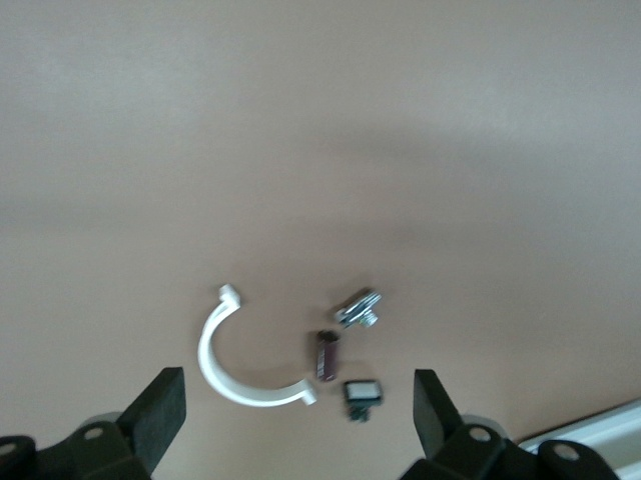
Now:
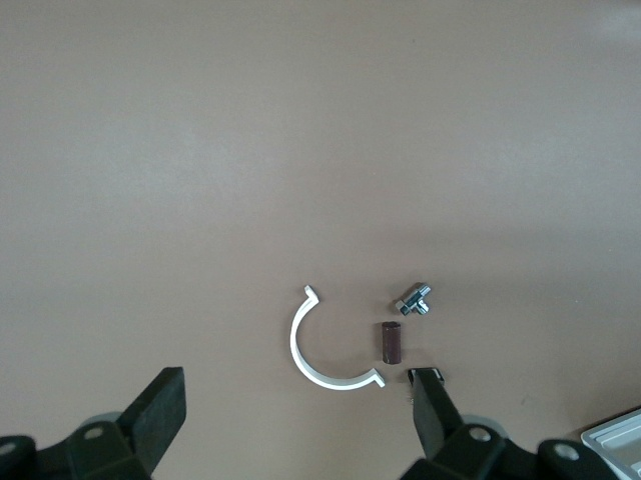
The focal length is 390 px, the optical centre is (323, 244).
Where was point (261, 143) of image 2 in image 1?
[163, 87]
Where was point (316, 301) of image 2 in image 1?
[238, 304]
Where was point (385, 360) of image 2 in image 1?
[318, 372]
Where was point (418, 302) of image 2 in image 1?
[364, 312]
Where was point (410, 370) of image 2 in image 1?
[347, 382]
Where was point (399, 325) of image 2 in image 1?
[338, 337]
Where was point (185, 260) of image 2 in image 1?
[55, 244]
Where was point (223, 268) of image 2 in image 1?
[111, 257]
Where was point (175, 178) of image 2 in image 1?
[30, 127]
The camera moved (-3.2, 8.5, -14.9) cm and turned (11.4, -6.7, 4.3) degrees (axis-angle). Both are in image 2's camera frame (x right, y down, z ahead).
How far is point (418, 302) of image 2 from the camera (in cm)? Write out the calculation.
Same point in image 1: (364, 312)
Lens distortion: small
Corrected for the turn = (364, 312) rotated by (-11.4, 6.7, -4.3) degrees = (423, 393)
Shift in y = 393 − 302 = 91 px
Pixels from centre = 393 − 244 = 149 px
Depth = (focal length × move down − pixels from centre × move ahead) ÷ shift = (390 × 8.5 − 149 × (-14.9)) ÷ 91 = (3315 − (-2220.1)) ÷ 91 = 5535.1 ÷ 91 = 60.8 cm
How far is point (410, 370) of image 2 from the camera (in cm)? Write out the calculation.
Same point in image 1: (347, 382)
Lens distortion: small
Corrected for the turn = (347, 382) rotated by (-11.4, 6.7, -4.3) degrees = (413, 476)
Shift in y = 476 − 370 = 106 px
Pixels from centre = 476 − 244 = 232 px
Depth = (focal length × move down − pixels from centre × move ahead) ÷ shift = (390 × 8.5 − 232 × (-14.9)) ÷ 106 = (3315 − (-3456.8)) ÷ 106 = 6771.8 ÷ 106 = 63.9 cm
